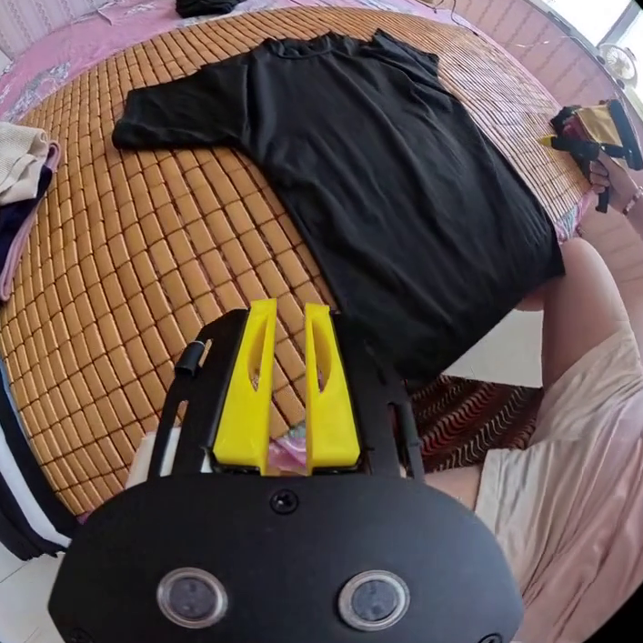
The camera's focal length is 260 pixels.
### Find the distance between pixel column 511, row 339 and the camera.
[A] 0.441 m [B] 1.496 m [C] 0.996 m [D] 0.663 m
C

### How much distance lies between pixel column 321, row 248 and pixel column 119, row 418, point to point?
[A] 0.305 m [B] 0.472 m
A

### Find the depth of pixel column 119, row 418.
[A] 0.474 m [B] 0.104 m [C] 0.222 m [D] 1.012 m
C

